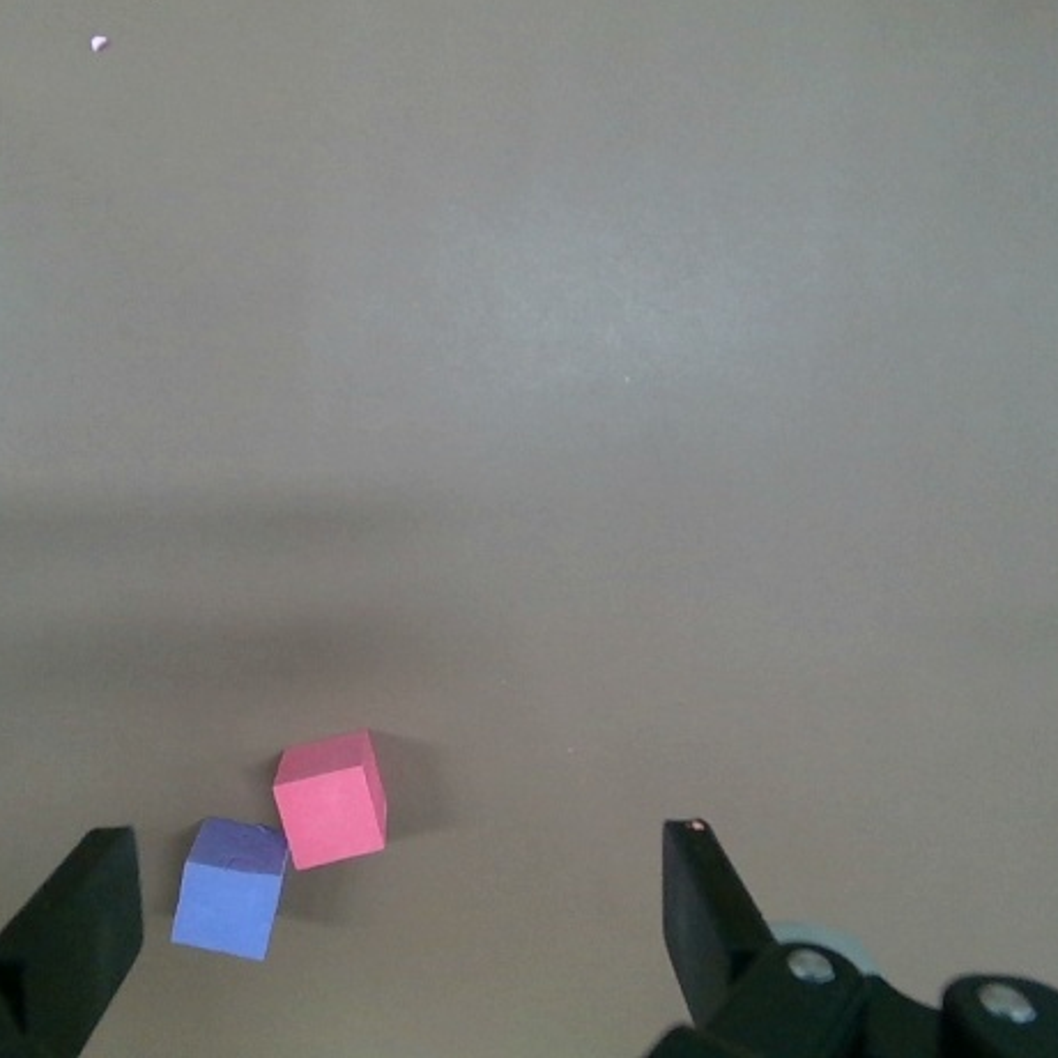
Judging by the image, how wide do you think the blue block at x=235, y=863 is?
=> 6 centimetres
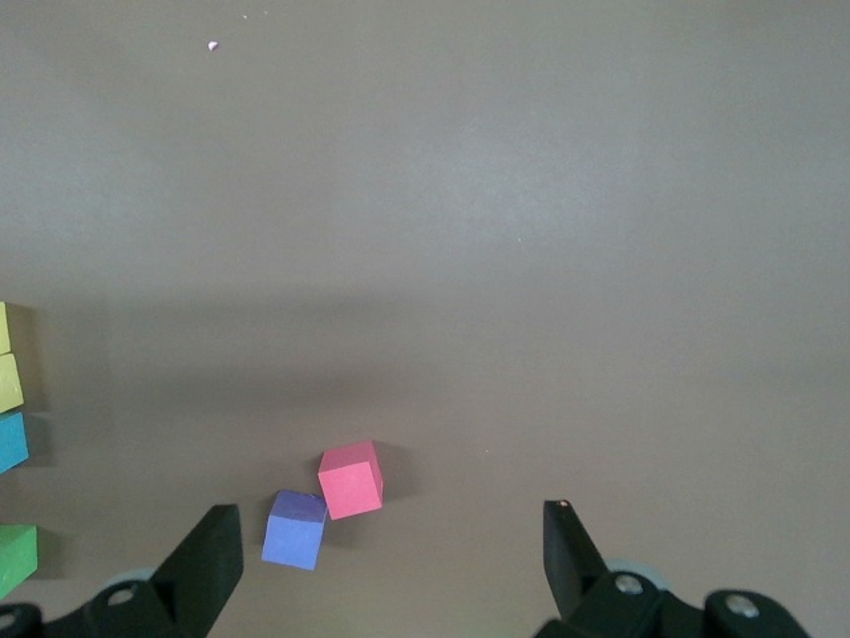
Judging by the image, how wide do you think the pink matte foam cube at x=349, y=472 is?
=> 7 centimetres
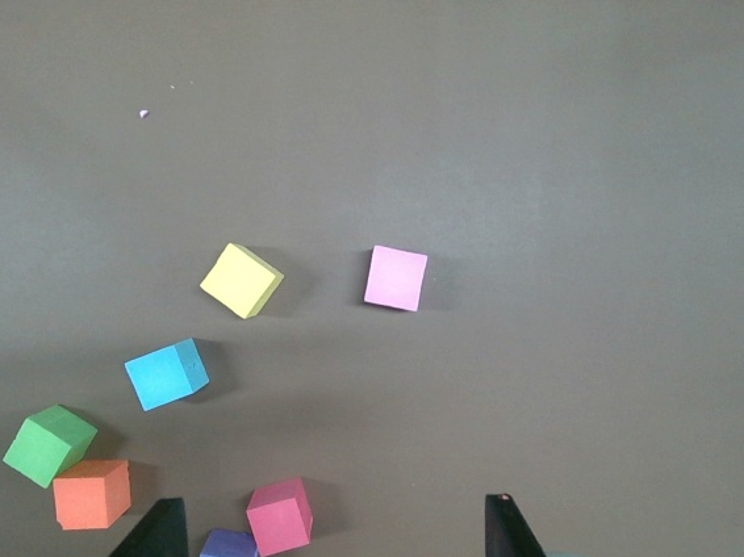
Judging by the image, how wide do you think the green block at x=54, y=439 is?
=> 7 centimetres
